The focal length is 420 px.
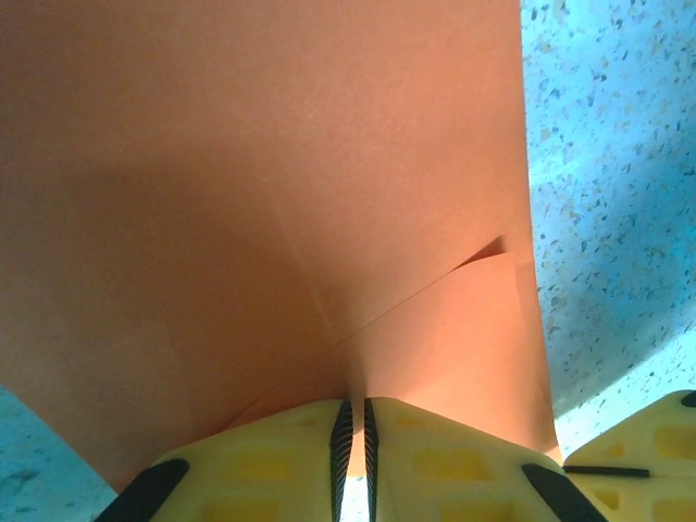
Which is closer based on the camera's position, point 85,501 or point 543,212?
point 85,501

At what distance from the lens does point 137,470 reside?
0.07m

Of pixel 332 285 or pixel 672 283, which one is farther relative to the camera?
pixel 672 283

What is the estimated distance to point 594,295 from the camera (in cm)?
11.9

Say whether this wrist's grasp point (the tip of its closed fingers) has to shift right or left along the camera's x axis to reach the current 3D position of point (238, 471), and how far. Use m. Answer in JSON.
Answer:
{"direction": "left", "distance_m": 0.017}

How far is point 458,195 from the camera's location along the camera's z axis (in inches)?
3.31

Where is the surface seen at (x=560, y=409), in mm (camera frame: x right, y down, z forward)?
(67, 47, 133)

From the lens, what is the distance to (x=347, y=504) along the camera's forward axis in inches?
4.09

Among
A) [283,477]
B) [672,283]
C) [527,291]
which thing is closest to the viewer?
[283,477]

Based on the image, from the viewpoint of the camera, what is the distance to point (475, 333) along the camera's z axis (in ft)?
0.33

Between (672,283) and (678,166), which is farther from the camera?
(672,283)

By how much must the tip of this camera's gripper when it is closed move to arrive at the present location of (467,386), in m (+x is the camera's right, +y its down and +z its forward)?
(0.029, -0.002, 0.014)

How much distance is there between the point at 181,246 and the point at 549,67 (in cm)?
7.7

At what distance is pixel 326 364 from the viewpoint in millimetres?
85

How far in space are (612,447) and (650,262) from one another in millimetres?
55

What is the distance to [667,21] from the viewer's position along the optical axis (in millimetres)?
93

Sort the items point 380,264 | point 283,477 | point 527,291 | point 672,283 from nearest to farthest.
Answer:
point 283,477 < point 380,264 < point 527,291 < point 672,283

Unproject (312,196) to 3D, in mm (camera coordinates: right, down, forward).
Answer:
(-6, -11, 71)

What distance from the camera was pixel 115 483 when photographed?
0.242 ft

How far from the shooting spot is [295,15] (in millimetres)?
59

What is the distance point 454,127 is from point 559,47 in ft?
0.09

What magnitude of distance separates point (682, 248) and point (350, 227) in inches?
4.64

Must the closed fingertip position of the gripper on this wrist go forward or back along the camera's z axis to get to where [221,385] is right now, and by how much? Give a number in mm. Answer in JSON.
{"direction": "back", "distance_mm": 17}

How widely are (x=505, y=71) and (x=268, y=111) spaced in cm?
4.6

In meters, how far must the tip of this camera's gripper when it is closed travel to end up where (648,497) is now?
0.07

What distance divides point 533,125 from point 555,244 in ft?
0.10

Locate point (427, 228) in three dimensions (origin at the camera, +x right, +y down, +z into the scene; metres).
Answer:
(0.016, -0.006, 0.084)
